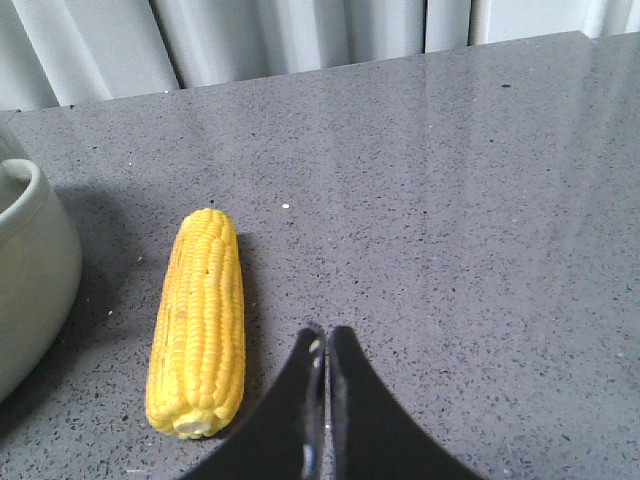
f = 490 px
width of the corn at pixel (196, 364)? 4.8 cm
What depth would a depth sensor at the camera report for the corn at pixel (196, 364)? 24.8 cm
